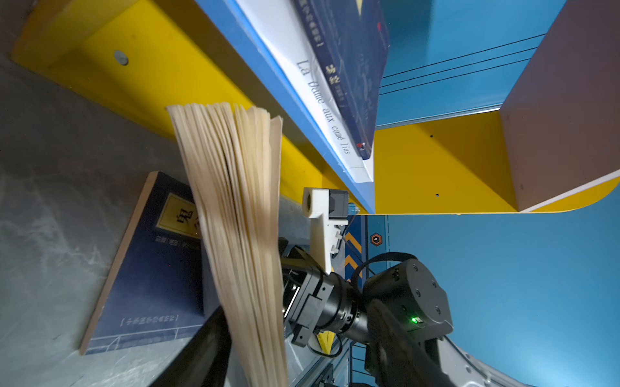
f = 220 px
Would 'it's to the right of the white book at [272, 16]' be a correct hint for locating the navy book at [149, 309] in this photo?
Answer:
No
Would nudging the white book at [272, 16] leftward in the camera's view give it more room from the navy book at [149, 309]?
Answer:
No
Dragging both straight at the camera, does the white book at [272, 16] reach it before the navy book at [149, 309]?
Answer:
Yes
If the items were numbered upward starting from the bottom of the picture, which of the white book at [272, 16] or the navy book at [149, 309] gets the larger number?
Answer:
The white book
